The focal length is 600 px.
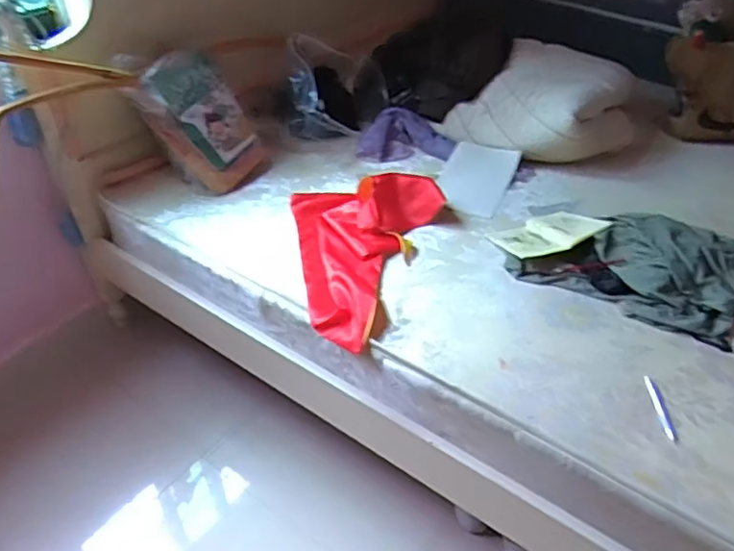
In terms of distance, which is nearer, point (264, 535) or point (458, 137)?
point (264, 535)

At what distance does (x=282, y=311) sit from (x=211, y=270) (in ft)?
0.71

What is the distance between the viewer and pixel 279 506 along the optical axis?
1.51 meters

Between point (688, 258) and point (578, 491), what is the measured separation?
0.56 m

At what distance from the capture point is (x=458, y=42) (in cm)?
175.8

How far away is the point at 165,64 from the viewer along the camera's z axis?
150.8cm

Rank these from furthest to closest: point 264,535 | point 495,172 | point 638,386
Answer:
point 495,172 > point 264,535 > point 638,386

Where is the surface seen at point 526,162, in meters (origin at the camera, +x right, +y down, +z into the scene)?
(0.450, -0.316, 1.681)

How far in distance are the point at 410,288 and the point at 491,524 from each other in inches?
22.05

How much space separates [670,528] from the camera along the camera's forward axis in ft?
3.05

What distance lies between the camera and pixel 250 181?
166.1 centimetres

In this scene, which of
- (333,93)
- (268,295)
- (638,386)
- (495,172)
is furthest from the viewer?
(333,93)

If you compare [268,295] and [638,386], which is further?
[268,295]

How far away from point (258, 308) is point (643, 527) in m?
0.85

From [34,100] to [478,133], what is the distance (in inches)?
44.57

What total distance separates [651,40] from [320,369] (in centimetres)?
139.7

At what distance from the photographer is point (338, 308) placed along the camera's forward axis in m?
1.24

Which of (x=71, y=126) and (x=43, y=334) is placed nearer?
(x=71, y=126)

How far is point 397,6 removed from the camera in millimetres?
1900

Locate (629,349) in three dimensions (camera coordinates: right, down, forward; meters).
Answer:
(0.524, 0.148, 1.193)

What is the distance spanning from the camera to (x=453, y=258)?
4.587ft

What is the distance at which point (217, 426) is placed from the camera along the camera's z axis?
164.3cm

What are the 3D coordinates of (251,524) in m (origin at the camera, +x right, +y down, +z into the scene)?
(-0.282, 0.606, 1.458)
